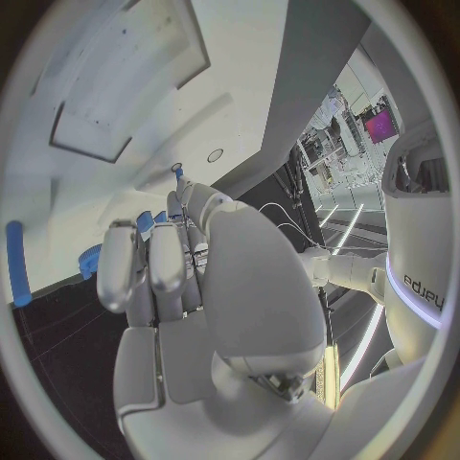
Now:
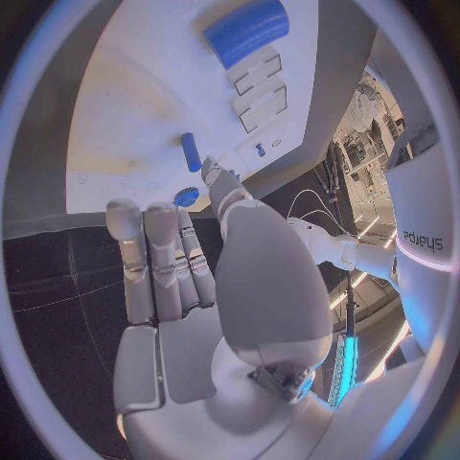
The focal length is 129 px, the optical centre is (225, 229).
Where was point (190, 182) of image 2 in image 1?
[89, 242]
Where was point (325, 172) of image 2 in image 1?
[287, 175]
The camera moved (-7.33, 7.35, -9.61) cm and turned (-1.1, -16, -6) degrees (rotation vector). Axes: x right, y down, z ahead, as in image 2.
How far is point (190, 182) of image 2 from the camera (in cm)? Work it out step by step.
Match in image 1: (89, 242)
Lens distortion: too large to triangulate
Depth ≈ 26.2 cm
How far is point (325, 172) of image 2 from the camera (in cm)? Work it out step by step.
Match in image 1: (287, 175)
Lens distortion: too large to triangulate
Depth ≈ 65.0 cm
